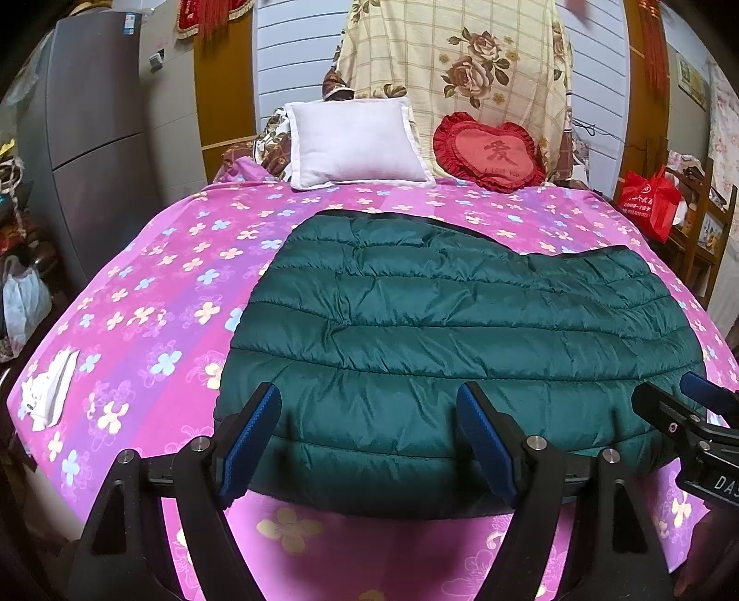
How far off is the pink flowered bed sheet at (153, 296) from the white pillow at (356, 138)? Approximately 66.7 centimeters
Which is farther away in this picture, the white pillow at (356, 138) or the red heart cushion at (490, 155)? The red heart cushion
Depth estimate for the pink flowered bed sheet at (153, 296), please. Approximately 34.4 centimeters
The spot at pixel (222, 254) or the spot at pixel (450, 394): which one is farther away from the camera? The spot at pixel (222, 254)
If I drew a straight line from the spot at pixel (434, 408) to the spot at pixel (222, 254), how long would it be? Approximately 43.4 centimeters
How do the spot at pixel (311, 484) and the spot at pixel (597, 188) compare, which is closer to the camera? The spot at pixel (311, 484)
